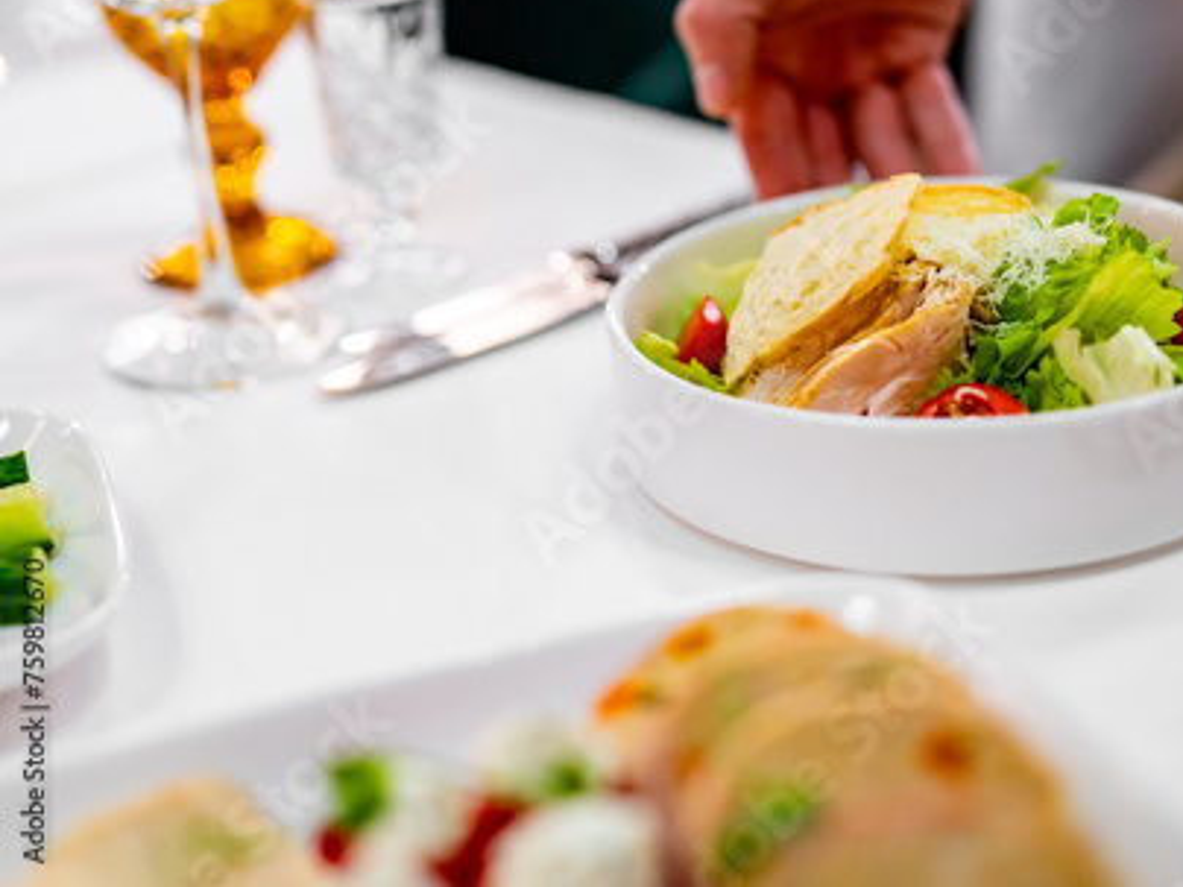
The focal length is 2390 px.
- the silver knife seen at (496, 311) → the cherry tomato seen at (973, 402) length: 8.9 inches
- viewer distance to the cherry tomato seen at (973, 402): 25.0 inches
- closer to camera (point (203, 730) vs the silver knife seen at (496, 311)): point (203, 730)
